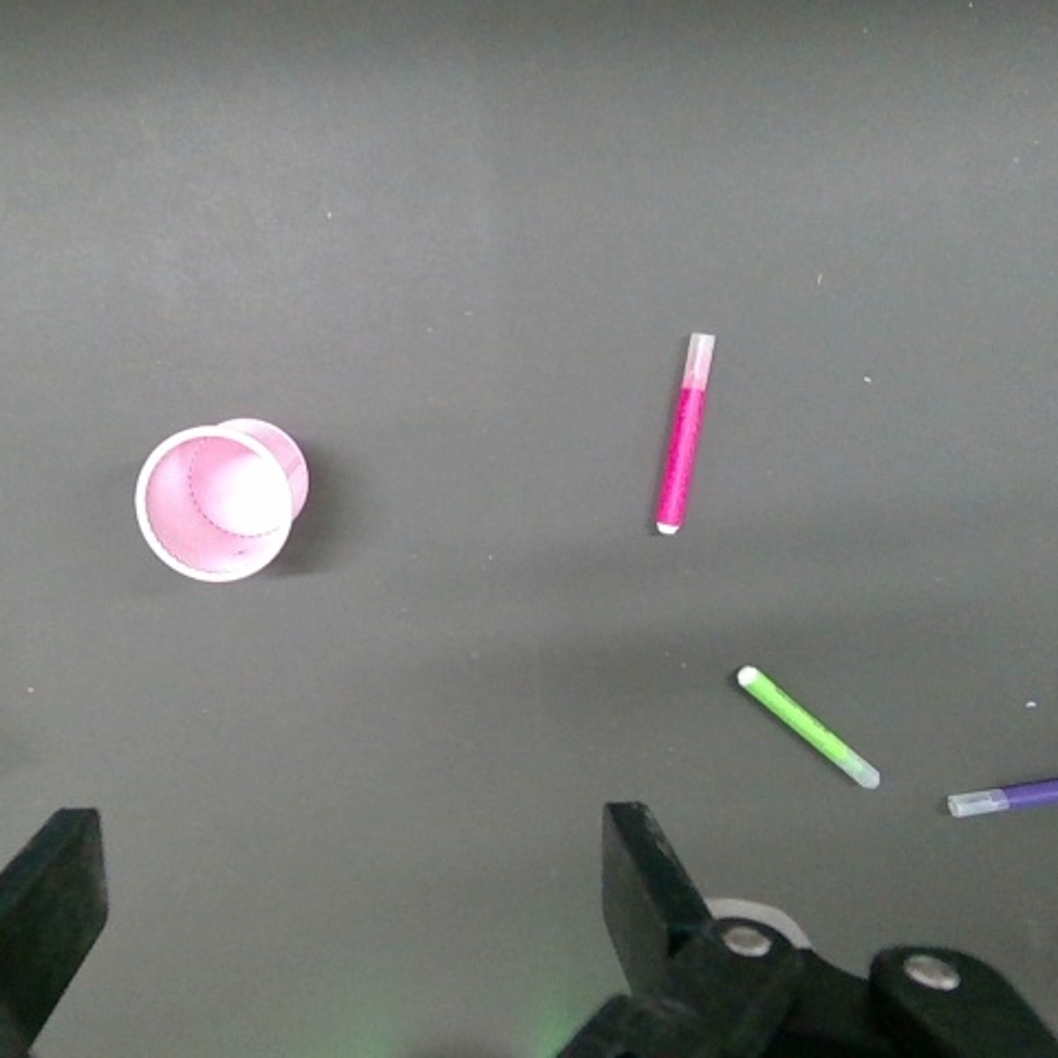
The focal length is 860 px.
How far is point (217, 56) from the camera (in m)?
0.53
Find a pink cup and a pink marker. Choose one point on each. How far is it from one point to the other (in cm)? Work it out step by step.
Pink cup: pixel (219, 497), depth ≈ 57.5 cm
Pink marker: pixel (699, 351), depth ≈ 55.5 cm
Gap in the image plane ≈ 33.0 cm
Depth gap = 57.5 − 55.5 = 2.0 cm
Total distance = √(gap in the image plane² + depth gap²) = √(33.0² + 2.0²) = 33.1 cm
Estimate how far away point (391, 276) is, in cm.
55.3
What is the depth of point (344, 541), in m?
0.59
